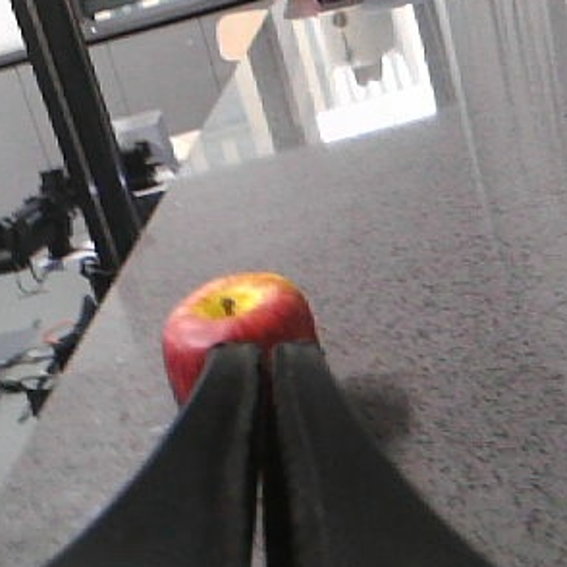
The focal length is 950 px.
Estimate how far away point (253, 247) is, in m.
0.676
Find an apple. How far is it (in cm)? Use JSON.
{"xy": [261, 309], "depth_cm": 38.8}
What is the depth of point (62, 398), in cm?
51.8
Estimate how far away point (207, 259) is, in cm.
68.1
